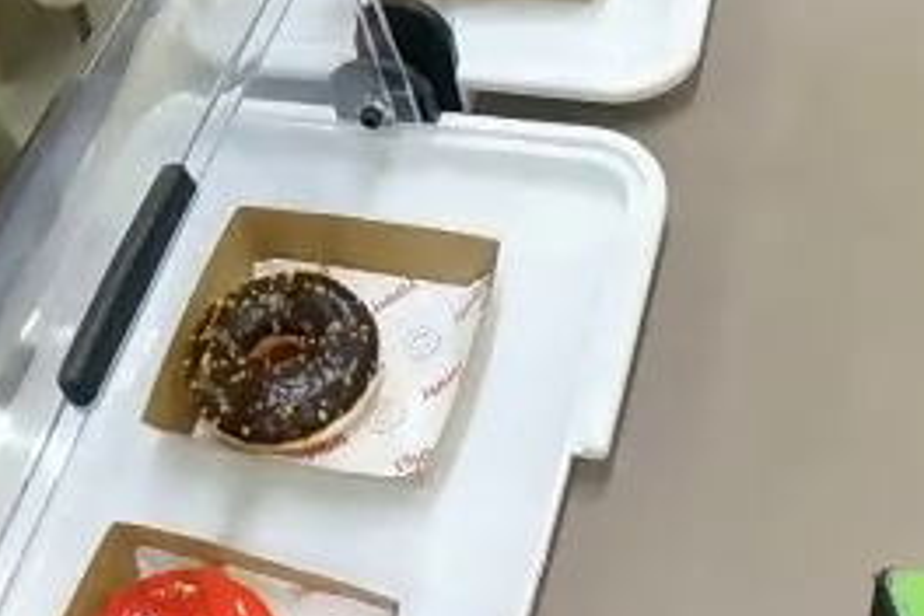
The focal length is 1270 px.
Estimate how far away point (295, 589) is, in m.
0.522
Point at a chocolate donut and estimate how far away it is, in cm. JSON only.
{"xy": [285, 362], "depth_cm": 58.5}
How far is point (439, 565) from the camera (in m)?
0.534
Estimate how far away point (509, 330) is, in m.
0.597
